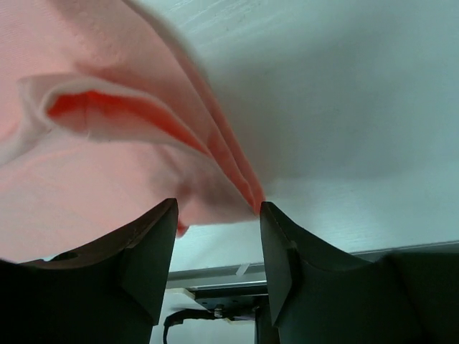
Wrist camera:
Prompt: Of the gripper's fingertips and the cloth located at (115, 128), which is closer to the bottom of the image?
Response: The gripper's fingertips.

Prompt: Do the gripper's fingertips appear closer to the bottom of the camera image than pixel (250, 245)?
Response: No.

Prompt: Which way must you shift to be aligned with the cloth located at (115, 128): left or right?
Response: Left.

